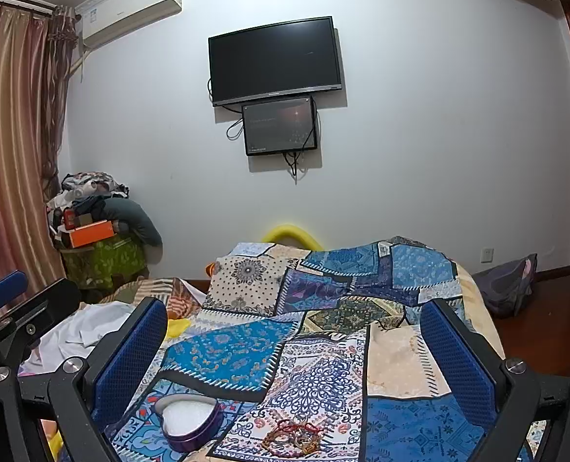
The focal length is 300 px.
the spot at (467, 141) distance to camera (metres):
1.45
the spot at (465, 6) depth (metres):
1.21
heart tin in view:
yes
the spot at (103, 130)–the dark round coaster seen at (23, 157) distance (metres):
dark round coaster not found
